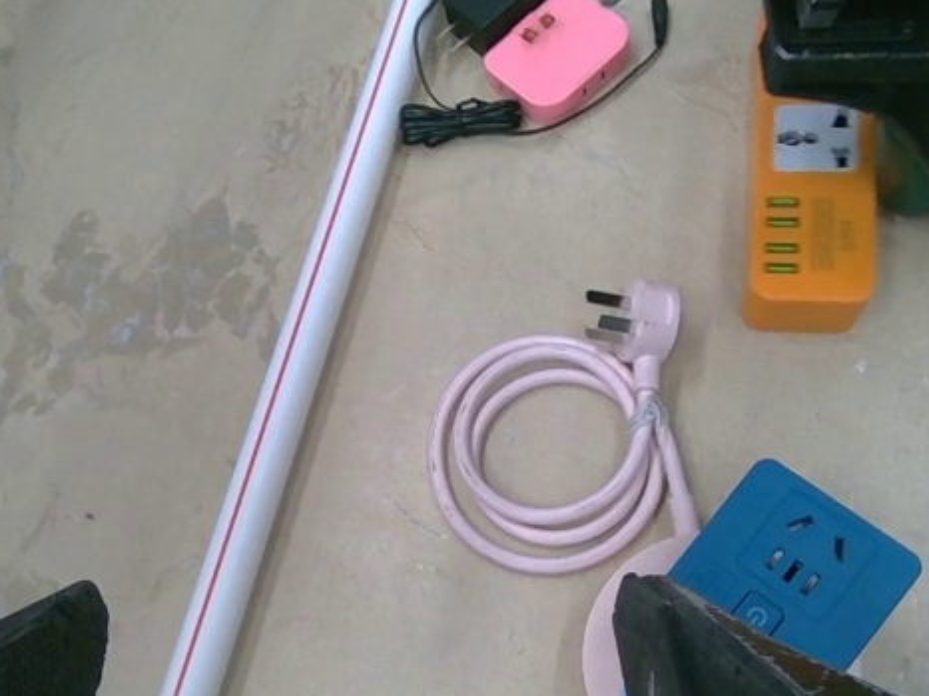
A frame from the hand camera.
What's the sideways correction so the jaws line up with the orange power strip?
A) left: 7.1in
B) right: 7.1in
B
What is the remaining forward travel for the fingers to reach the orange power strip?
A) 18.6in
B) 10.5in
B
